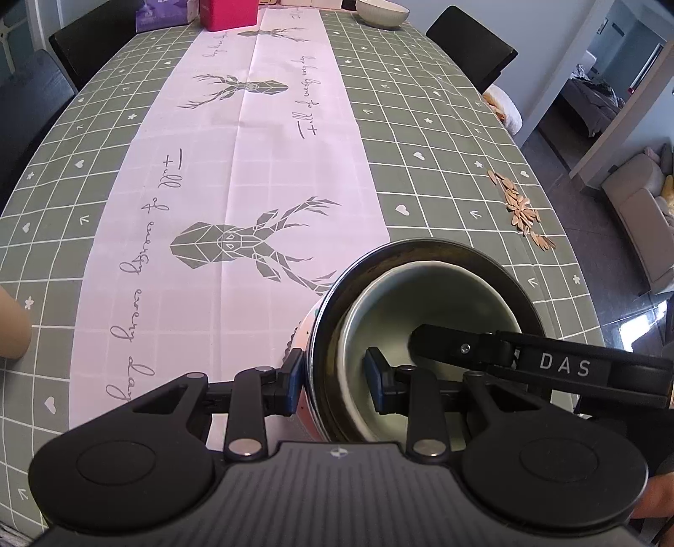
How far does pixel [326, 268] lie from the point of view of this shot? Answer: 26.8 cm
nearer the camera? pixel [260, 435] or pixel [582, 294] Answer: pixel [260, 435]
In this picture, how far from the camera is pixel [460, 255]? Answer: 15.7 cm
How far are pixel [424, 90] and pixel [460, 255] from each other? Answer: 45.5 cm
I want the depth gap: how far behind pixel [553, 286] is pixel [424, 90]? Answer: 14.9 cm
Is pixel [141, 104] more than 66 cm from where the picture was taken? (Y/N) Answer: N
